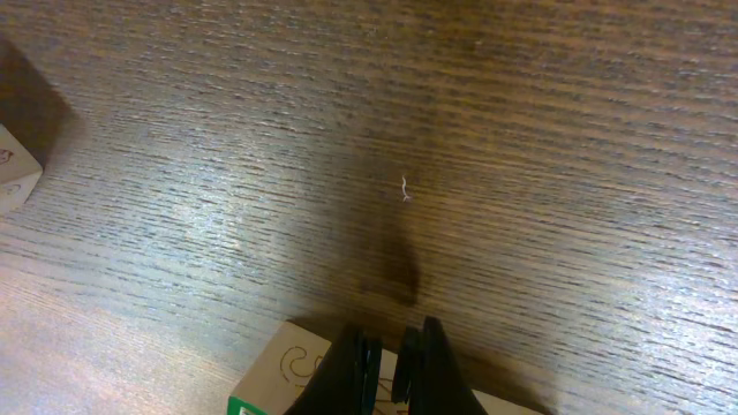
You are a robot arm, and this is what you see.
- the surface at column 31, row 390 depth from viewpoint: 9.5in.
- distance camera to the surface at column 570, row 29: 2.6in.
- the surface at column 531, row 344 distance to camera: 3.9in.
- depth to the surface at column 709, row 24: 2.4in.
